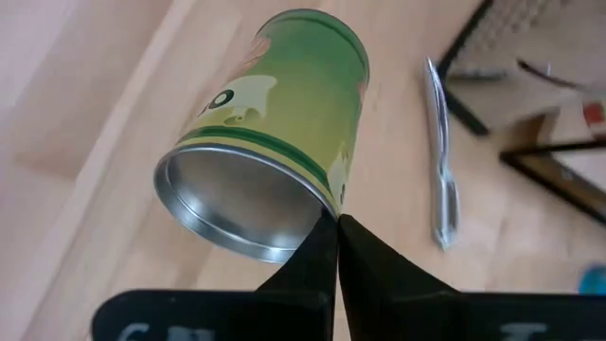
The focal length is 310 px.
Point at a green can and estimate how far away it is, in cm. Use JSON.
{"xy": [253, 171], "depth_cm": 12.7}
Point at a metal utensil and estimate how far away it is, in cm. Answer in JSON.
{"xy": [445, 194], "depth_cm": 25.6}
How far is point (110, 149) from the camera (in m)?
0.20
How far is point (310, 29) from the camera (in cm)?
13.6
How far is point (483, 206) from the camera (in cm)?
27.9
